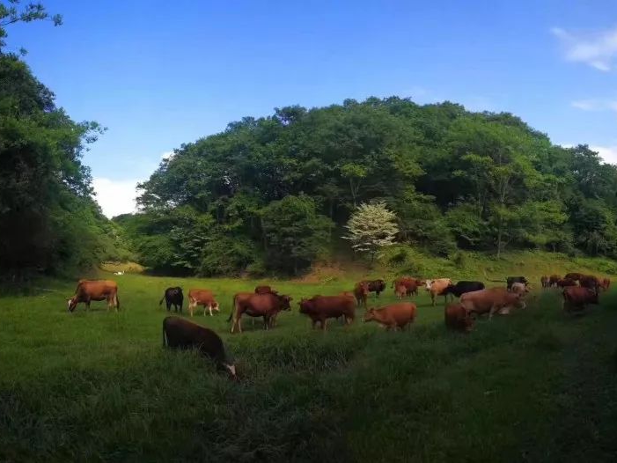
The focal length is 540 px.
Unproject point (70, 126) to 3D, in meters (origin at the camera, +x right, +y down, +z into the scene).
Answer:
(-12.67, -5.66, 30.26)

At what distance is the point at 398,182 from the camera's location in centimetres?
4834

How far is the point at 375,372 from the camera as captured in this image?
31.6 feet

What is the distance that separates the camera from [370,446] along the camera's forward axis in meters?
6.51

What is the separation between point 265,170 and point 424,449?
4964 cm

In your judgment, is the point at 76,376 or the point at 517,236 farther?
the point at 517,236

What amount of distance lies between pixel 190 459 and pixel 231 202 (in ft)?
155

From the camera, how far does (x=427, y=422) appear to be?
23.8ft

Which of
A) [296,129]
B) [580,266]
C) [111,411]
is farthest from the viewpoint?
[296,129]

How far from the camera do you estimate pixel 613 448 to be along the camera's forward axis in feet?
18.9

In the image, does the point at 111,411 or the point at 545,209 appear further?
the point at 545,209

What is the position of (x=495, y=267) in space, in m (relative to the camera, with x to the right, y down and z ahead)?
(15.61, 2.97, 43.96)

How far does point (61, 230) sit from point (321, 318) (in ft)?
69.9

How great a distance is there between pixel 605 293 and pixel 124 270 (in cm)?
4950

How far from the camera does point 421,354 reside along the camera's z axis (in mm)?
11184

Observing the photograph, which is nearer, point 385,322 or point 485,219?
point 385,322

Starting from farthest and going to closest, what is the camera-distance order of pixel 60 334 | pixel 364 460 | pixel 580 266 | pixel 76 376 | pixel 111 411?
pixel 580 266
pixel 60 334
pixel 76 376
pixel 111 411
pixel 364 460

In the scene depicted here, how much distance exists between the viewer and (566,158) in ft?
190

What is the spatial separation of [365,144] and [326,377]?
42014 mm

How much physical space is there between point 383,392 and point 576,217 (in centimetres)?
5111

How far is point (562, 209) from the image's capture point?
51.5m

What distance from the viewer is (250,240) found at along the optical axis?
51.7 meters

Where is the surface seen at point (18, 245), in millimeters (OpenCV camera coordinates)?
(-12569, 590, 24822)
